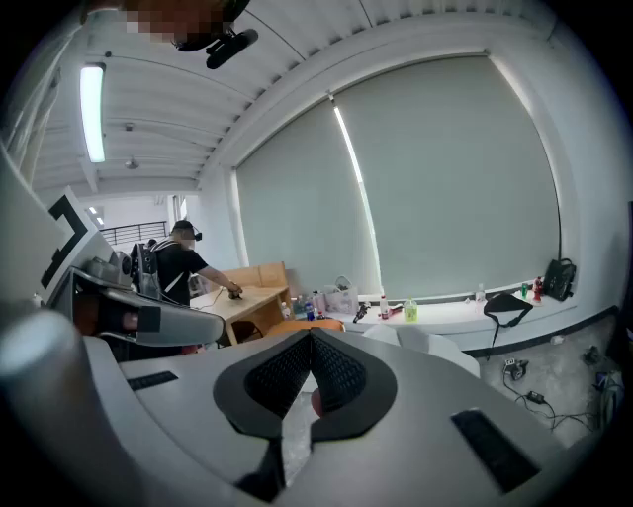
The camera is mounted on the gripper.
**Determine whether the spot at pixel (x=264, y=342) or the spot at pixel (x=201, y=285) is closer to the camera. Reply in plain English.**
The spot at pixel (x=264, y=342) is the nearer one.

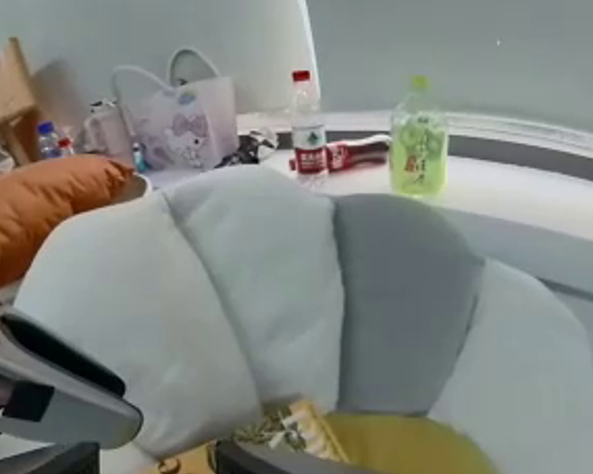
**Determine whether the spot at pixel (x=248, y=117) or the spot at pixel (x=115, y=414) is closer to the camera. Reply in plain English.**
The spot at pixel (x=115, y=414) is the nearer one.

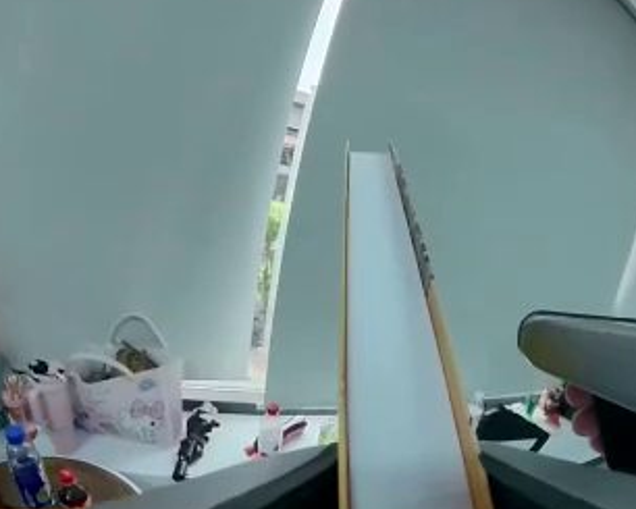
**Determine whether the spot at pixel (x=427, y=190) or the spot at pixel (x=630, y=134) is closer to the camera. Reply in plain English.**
The spot at pixel (x=427, y=190) is the nearer one.

